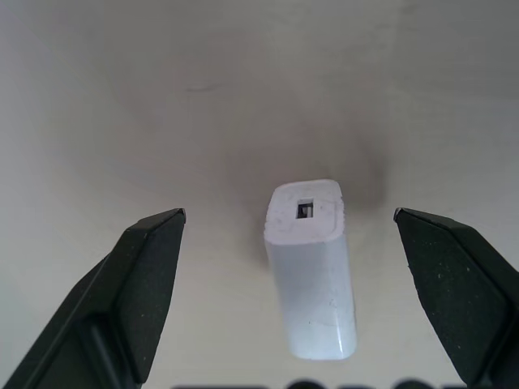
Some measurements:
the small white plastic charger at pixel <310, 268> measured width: 1in.
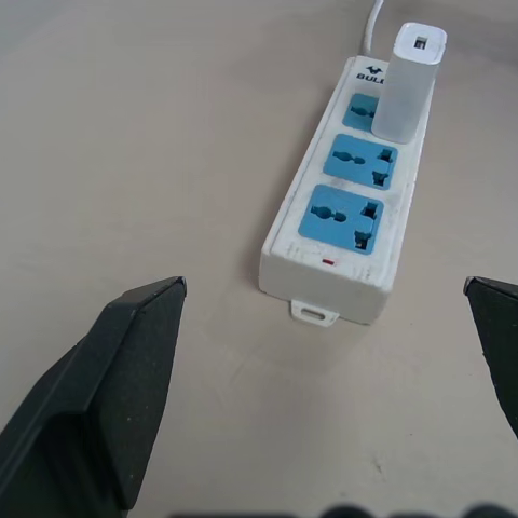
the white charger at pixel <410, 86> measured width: 1in.
